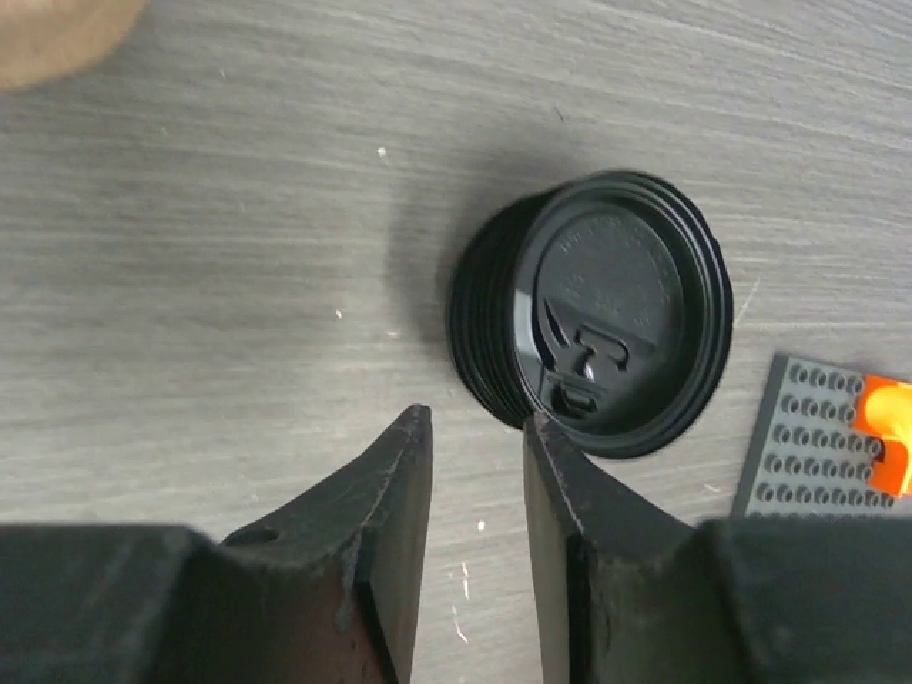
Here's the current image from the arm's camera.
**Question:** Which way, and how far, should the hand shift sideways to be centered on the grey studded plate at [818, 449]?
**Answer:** Right: 0.183 m

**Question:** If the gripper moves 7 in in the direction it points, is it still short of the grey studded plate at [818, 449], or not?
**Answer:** Nope

